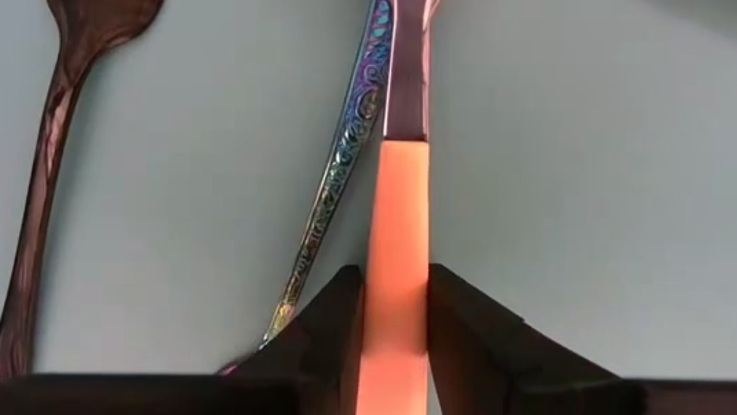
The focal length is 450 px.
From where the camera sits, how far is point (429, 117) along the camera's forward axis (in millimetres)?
93

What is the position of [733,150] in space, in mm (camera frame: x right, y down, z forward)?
(76, -12, 96)

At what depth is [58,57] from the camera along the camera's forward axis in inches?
3.50

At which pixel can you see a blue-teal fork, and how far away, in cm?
(343, 173), 9.6 cm

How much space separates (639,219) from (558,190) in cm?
2.0

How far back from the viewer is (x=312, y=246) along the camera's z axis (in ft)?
0.328

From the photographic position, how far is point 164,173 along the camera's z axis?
0.313ft

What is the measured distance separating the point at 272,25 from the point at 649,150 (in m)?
0.082

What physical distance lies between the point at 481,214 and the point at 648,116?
3.9 cm

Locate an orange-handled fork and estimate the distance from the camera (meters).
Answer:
(396,215), 0.091 meters

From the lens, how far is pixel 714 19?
8.9 centimetres

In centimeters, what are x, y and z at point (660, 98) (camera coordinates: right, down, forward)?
(6.0, -2.2, 9.3)

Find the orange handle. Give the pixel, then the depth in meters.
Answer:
(396, 297), 0.091 meters

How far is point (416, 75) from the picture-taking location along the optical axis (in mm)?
88

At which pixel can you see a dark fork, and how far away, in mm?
[48, 160], 94 mm

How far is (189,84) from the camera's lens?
0.091m

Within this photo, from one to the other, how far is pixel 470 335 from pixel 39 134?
0.097m

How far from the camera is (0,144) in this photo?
0.307 feet
